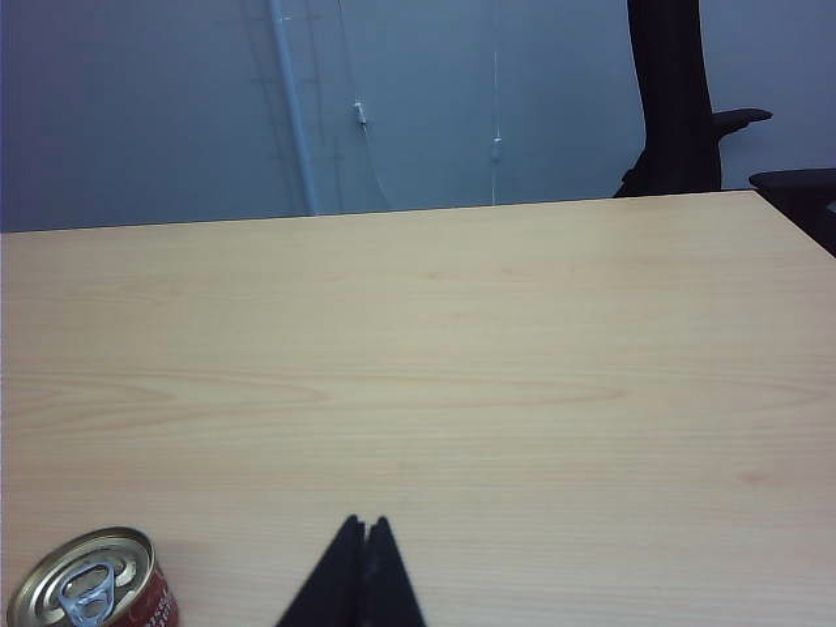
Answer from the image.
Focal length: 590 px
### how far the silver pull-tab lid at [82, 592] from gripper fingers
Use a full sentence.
The separation between the fingertips and the silver pull-tab lid at [82, 592] measures 204 millimetres.

